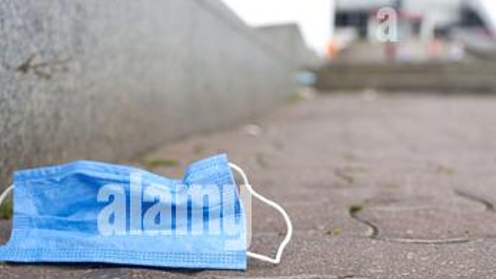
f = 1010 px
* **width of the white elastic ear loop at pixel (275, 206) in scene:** 34 mm
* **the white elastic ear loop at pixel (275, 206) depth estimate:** 622 mm
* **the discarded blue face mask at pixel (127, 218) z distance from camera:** 609 mm
